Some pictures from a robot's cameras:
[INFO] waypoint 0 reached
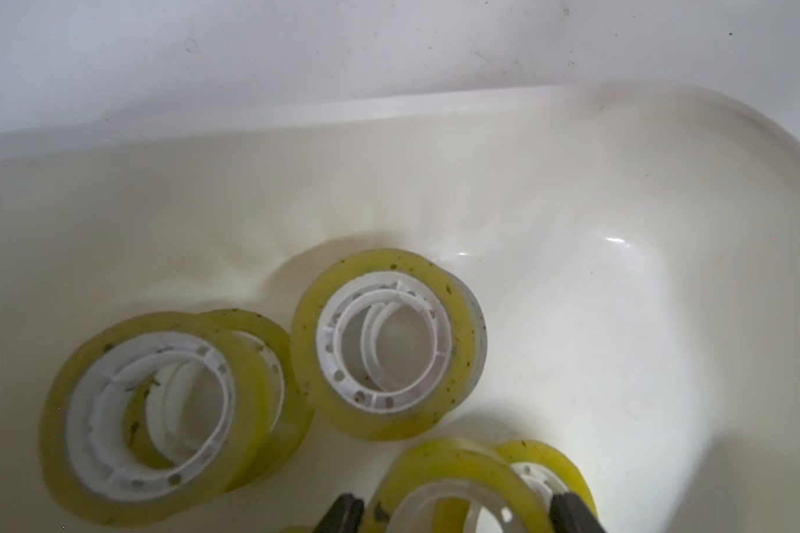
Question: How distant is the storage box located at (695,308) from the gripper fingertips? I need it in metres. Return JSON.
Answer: {"result_m": 0.125}

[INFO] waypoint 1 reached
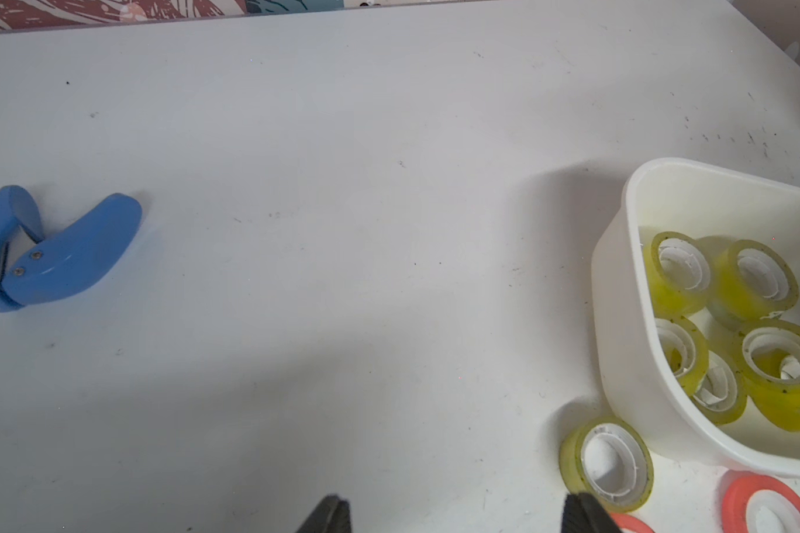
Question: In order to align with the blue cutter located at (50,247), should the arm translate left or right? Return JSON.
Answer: {"result": "left"}

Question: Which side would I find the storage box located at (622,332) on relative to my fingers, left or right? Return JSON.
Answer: {"result": "right"}

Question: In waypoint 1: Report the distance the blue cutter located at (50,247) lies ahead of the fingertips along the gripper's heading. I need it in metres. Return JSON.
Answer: {"result_m": 0.106}

